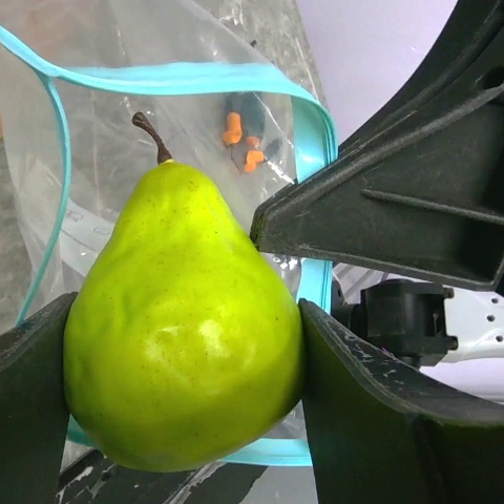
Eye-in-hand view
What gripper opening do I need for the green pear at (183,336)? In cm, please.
Somewhere near 5.9 cm.

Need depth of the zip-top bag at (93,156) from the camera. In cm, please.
Roughly 34.0 cm from the viewpoint.

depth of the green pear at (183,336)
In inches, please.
Maybe 4.0 in.

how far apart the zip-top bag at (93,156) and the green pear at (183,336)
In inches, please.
10.5 in

